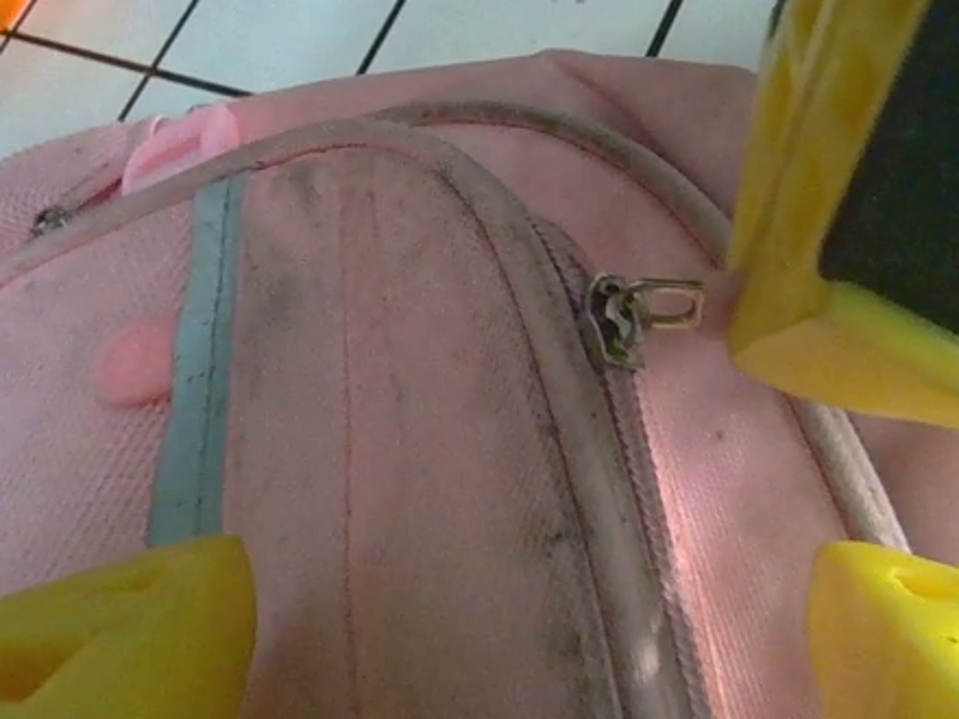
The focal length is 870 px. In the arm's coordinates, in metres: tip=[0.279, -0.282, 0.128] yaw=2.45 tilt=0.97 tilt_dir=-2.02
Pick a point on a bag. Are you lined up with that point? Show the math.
Bag: pixel (369, 465)
Going straight down, the gripper lands at: (701, 647)
Gap right in the picture ≈ -0.023 m
Gap up in the picture ≈ 0.016 m
Picture right, in the arm's axes = (cos(yaw), sin(yaw)) = (cos(2.45), sin(2.45)) = (-0.770, 0.638)
Picture up, in the arm's axes = (-sin(yaw), cos(yaw)) = (-0.638, -0.770)
Move = gap right × picture right + gap up × picture up = -0.023 × (-0.770, 0.638) + 0.016 × (-0.638, -0.770) = (0.008, -0.027) m
New position = tip + move = (0.279, -0.282) + (0.008, -0.027) = (0.287, -0.309) m
Distance to move = √(0.008² + (-0.027)²) = 0.028 m
Lined up (within 0.02 m)? 0.028 ≥ 0.02, so no
